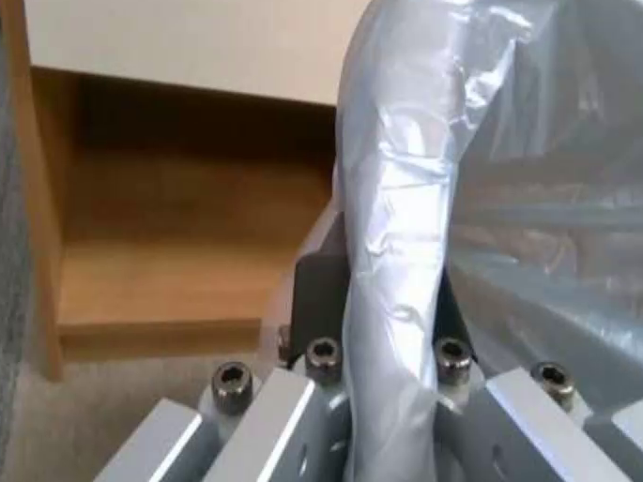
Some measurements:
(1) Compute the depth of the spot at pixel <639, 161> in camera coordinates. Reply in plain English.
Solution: The depth of the spot at pixel <639, 161> is 155 millimetres.
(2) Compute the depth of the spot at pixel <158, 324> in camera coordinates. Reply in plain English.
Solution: The depth of the spot at pixel <158, 324> is 459 millimetres.
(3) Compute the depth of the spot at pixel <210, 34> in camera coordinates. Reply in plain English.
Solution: The depth of the spot at pixel <210, 34> is 289 millimetres.
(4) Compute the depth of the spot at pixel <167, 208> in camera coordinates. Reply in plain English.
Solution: The depth of the spot at pixel <167, 208> is 541 millimetres.
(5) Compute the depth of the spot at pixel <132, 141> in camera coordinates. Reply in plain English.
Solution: The depth of the spot at pixel <132, 141> is 582 millimetres.
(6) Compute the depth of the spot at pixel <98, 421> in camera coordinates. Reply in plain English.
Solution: The depth of the spot at pixel <98, 421> is 457 millimetres.
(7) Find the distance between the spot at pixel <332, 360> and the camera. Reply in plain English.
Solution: In camera coordinates, the spot at pixel <332, 360> has a depth of 98 millimetres.
